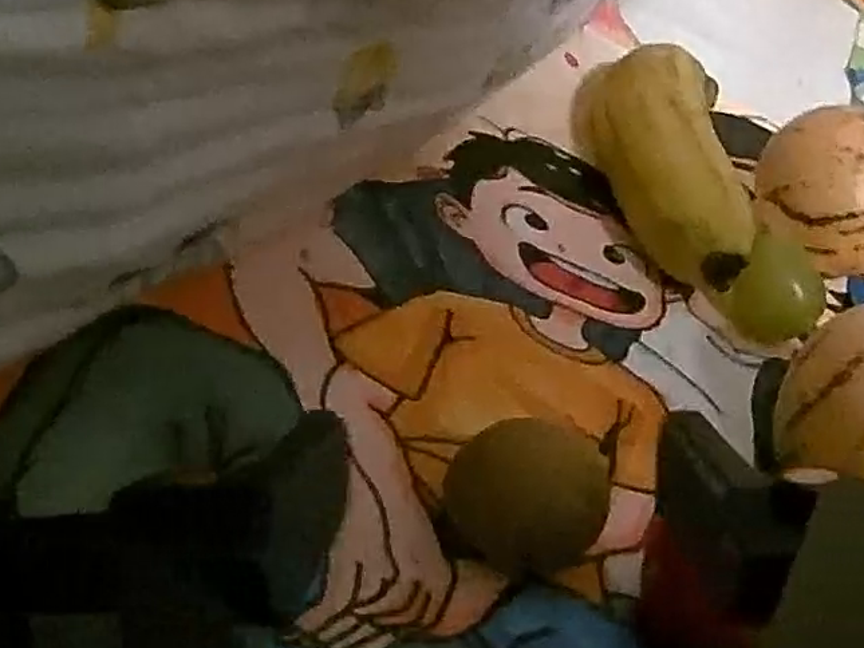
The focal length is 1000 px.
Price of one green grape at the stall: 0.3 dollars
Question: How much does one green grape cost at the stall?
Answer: 0.3 dollars

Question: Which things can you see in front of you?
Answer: A long yellowish fruit, a small green fruit, a brownish round one, two pale orange round ones, and a patterned white cloth

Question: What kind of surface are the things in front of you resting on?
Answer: A surface with a colourful cartoon picture

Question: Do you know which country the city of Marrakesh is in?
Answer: Morocco

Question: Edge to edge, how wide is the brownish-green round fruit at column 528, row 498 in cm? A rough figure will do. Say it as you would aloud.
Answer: Three centimetres.

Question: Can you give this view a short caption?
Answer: Fruit scattered over a cartoon drawing

